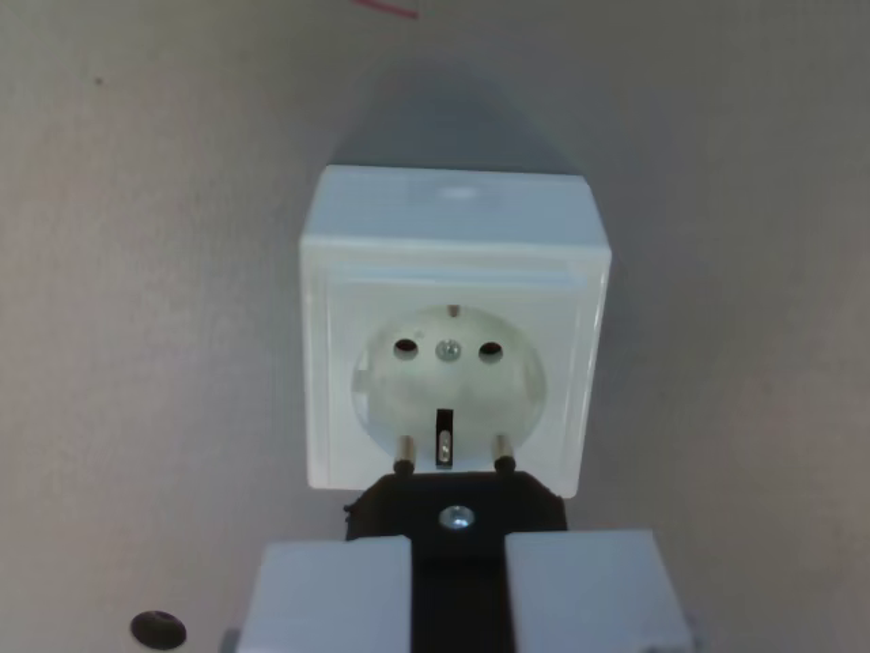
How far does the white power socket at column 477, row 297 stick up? about 0.052 m
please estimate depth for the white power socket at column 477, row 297 about 0.152 m
